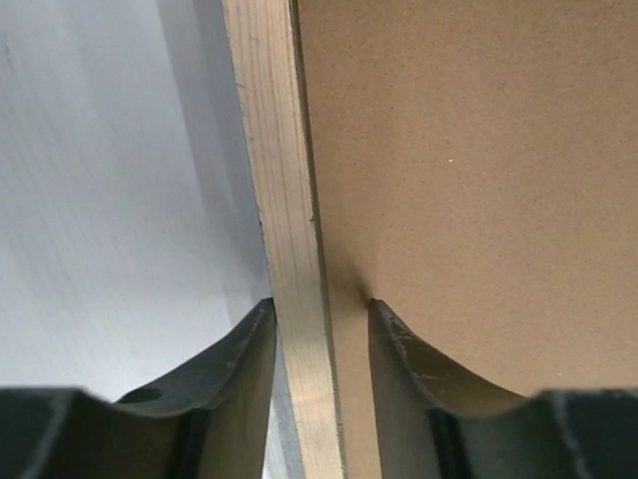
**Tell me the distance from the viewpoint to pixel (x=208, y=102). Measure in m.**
0.132 meters.

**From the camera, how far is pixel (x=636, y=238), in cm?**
14.6 centimeters.

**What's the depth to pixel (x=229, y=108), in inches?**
5.2 inches.

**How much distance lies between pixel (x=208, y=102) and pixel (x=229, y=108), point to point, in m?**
0.006 meters.

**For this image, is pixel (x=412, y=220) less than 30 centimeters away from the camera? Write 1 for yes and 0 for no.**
1

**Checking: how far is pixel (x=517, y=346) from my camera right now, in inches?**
6.2 inches.

